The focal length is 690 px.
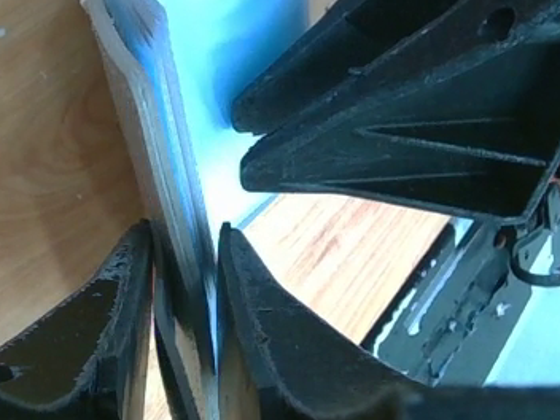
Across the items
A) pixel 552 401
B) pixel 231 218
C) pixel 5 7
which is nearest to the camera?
pixel 552 401

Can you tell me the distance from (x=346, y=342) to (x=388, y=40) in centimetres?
13.1

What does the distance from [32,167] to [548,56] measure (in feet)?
0.426

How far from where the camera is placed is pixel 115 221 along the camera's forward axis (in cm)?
19.8

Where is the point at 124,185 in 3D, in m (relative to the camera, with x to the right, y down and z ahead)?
(-0.046, -0.007, 0.198)

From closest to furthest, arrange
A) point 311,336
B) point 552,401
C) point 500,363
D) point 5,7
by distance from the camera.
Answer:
point 552,401 → point 311,336 → point 5,7 → point 500,363

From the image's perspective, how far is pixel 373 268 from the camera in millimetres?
322

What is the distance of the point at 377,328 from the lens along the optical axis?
0.338 m

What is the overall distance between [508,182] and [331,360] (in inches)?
5.23

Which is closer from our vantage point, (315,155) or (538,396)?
(538,396)

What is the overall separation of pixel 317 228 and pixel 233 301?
181mm

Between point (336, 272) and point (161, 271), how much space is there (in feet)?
0.564

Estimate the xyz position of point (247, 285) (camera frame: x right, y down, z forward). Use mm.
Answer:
(-5, 11, 107)

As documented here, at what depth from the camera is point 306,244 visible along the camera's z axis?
0.908 feet

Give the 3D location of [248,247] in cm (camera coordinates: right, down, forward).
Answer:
(-0.6, 0.7, 12.8)

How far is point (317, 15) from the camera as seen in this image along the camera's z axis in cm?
25.6

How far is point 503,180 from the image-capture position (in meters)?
0.200

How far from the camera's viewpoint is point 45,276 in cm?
18.2

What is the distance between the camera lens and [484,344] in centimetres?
43.5

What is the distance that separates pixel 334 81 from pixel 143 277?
0.113m

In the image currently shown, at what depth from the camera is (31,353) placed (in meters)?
0.078

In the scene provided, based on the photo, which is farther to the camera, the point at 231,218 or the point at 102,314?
the point at 231,218

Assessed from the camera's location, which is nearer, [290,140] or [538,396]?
[538,396]
